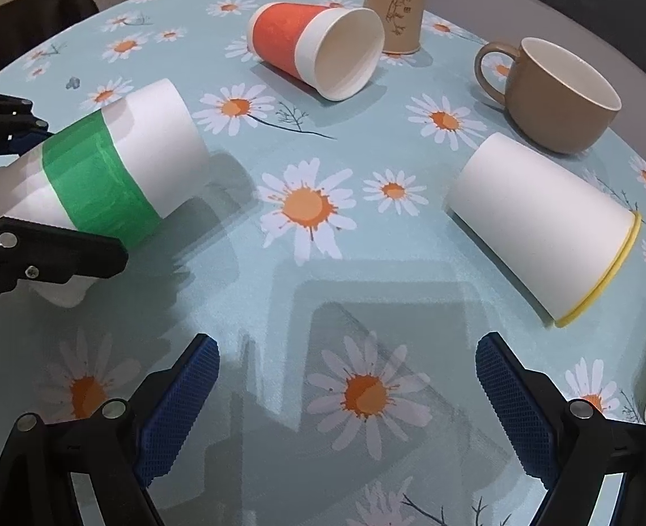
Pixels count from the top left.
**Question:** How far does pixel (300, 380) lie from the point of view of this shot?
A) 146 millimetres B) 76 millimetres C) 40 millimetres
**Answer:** A

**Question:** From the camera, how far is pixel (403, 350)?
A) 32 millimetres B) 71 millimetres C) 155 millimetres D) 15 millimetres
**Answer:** C

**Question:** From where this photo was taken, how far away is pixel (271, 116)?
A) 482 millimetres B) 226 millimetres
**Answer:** B

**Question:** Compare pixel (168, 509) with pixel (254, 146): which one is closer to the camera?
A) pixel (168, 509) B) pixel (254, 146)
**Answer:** A

